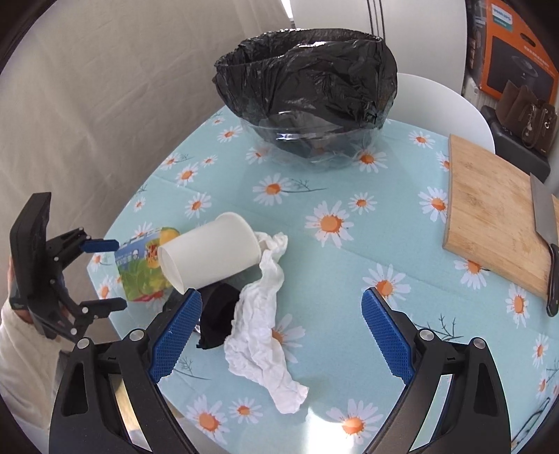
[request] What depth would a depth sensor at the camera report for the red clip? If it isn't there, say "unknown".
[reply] unknown
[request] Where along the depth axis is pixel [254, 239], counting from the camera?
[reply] 22.6 centimetres
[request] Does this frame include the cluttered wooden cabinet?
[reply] No
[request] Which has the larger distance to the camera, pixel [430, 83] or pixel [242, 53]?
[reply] Pixel [430, 83]
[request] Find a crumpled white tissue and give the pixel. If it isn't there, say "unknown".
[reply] [259, 321]
